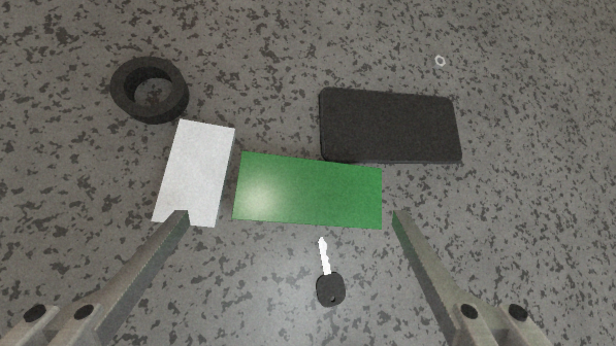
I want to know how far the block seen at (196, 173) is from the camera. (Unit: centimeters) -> 17.9
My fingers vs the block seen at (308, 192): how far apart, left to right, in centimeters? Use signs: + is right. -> 0.9
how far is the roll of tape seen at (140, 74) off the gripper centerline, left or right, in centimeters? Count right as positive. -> -12.2
